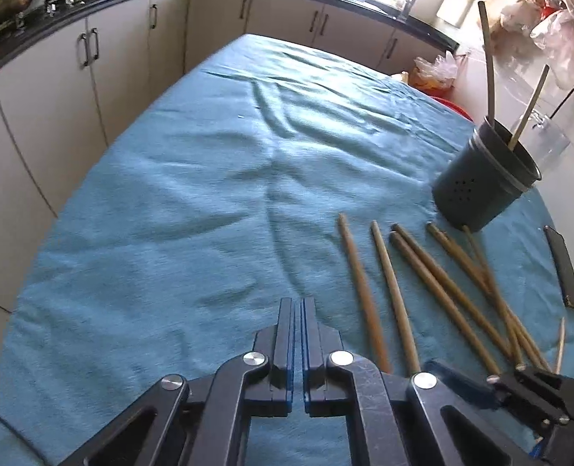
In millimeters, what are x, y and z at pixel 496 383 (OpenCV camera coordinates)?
(126, 92, 104)

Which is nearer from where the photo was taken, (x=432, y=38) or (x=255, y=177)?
(x=255, y=177)

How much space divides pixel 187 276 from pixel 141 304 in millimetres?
32

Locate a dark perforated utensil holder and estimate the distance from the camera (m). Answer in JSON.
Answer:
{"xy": [482, 195], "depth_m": 0.192}

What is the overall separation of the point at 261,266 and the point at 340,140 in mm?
163

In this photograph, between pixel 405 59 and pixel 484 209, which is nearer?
pixel 484 209

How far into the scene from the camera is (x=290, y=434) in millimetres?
111

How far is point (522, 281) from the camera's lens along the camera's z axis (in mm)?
218

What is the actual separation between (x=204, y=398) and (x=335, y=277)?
120mm

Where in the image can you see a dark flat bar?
(562, 269)

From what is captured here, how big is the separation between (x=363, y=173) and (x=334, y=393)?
0.20m

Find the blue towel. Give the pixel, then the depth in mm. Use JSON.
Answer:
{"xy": [197, 191], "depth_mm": 180}

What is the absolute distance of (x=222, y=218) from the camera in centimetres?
17.4

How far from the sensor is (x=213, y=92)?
10.13 inches

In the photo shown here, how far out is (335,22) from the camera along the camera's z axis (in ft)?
3.26

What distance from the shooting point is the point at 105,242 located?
0.14 m

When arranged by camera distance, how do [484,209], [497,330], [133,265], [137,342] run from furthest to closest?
[484,209]
[497,330]
[133,265]
[137,342]

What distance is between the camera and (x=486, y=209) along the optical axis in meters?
0.20

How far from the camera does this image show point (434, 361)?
0.14 m

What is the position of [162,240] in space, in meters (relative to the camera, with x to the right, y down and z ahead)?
(-0.078, 0.004, 0.154)
